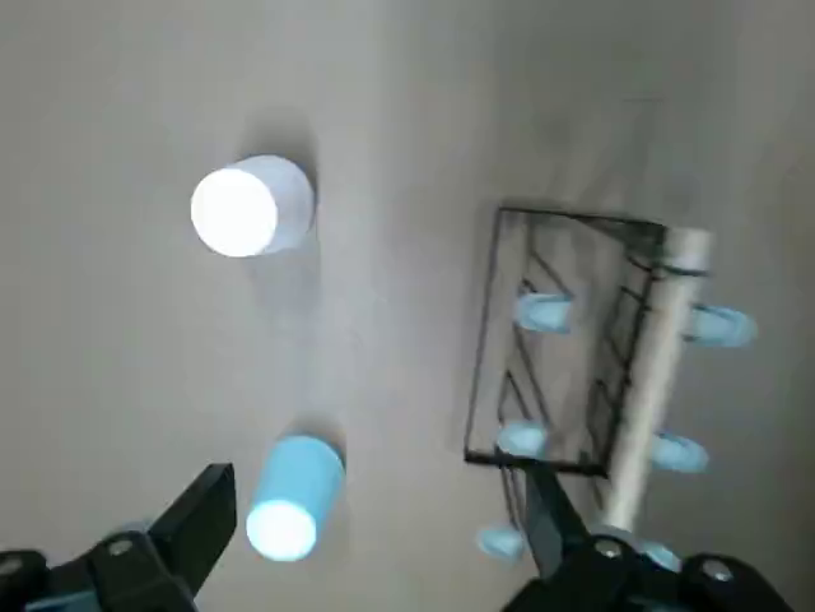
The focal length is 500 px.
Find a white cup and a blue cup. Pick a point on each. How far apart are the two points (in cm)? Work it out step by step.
White cup: at (250, 207), depth ≈ 32.4 cm
Blue cup: at (297, 497), depth ≈ 38.7 cm
Gap in the image plane ≈ 21.5 cm
Depth gap = 38.7 - 32.4 = 6.3 cm
Straight-line distance = √(gap in the image plane² + depth gap²) = √(21.5² + 6.3²) = 22.4 cm
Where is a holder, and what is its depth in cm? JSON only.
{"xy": [600, 346], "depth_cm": 42.9}
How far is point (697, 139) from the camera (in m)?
0.384
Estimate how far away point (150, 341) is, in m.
0.441
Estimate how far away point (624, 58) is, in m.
0.370
